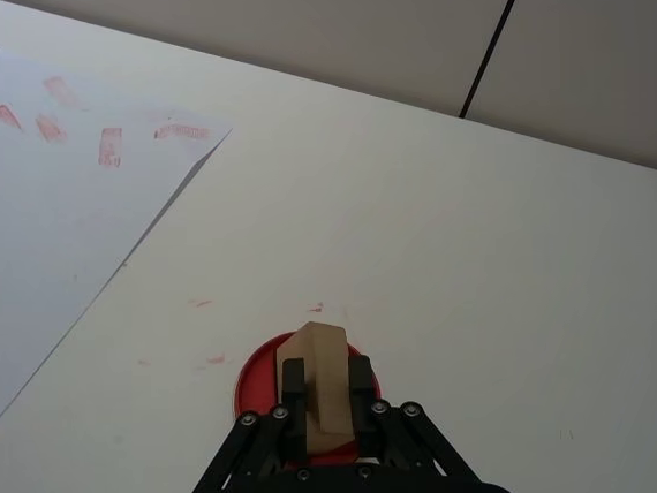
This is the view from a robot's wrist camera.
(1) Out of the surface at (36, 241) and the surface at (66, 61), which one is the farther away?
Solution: The surface at (66, 61).
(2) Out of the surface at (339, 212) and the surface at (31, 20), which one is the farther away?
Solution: The surface at (31, 20).
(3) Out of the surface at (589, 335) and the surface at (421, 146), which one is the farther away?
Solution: The surface at (421, 146).
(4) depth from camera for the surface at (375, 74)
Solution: Approximately 395 mm.
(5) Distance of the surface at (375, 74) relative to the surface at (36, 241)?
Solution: Approximately 291 mm.
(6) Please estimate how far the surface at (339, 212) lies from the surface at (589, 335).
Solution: Approximately 171 mm.
